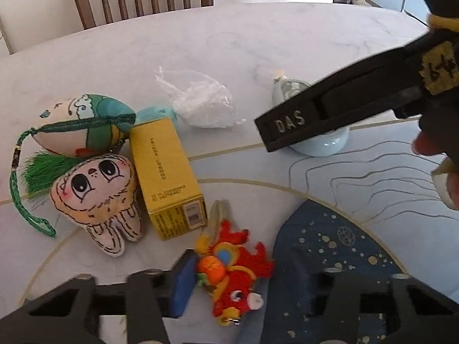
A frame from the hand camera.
Operator: If this image were a map with north pointing up, which of the small face plush at x=96, y=193 or the red-orange toy at x=228, y=266 would lie further north?
Robot: the small face plush
Operator: To crop this photo so the small face plush at x=96, y=193 is cut out but the red-orange toy at x=228, y=266 stays in, which side should be trimmed: right or left?
Robot: left
Operator: With a dark bar growing down from the image's top, would the red-orange toy at x=228, y=266 stay uncovered longer than the small face plush at x=96, y=193?
Robot: yes
Operator: If this picture were projected onto a translucent screen, which side would the small face plush at x=96, y=193 be on for someone watching from behind it: left or right?
Robot: right
